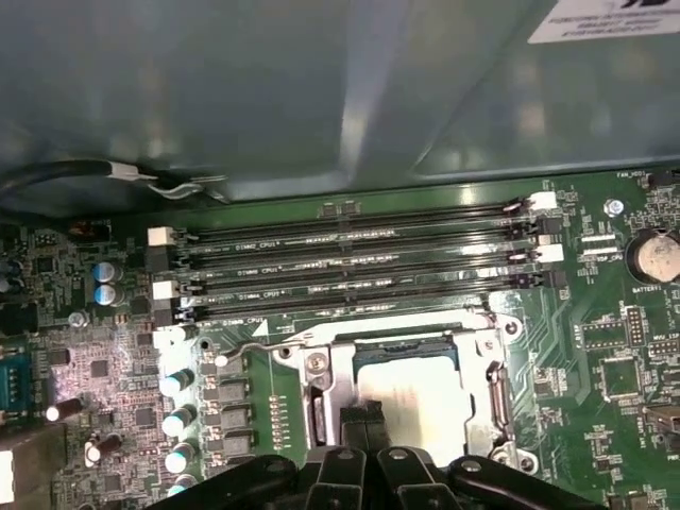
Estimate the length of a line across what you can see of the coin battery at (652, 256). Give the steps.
True size: about 2.3 cm
Edge pixels: (652, 228), (652, 283)
Size in pixels = 283 - 228 = 55 px
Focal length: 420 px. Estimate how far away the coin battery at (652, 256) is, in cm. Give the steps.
Distance = focal length * true size / size in pixels = 420 * 2.3 / 55 = 17.6 cm
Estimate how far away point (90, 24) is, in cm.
6.7
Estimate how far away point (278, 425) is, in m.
0.169
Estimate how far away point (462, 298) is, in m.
0.174
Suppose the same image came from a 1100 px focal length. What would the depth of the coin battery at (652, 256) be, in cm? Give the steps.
Distance = focal length * true size / size in pixels = 1100 * 2.3 / 55 = 46.0 cm
